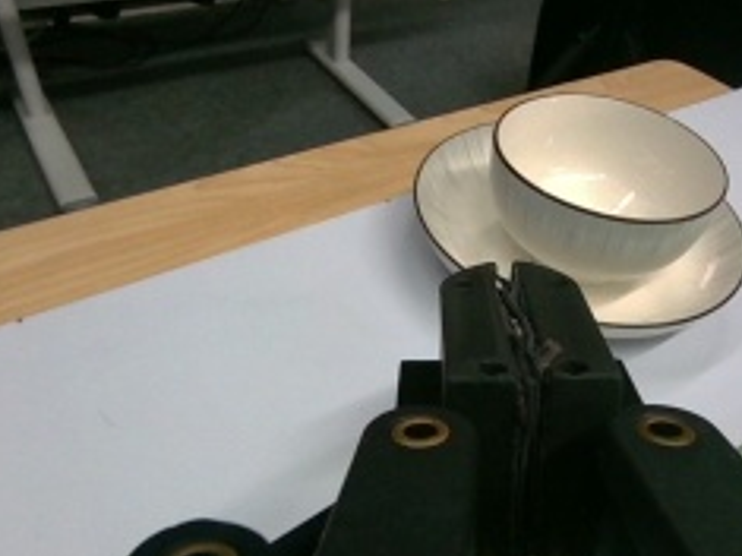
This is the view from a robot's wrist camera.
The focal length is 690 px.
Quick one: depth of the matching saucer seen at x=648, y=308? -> 34.2 centimetres.
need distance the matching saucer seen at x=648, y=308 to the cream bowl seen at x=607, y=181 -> 8.0 centimetres.
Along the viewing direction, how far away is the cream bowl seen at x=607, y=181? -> 38.0 centimetres.
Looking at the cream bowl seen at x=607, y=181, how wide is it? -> 11.2 centimetres.
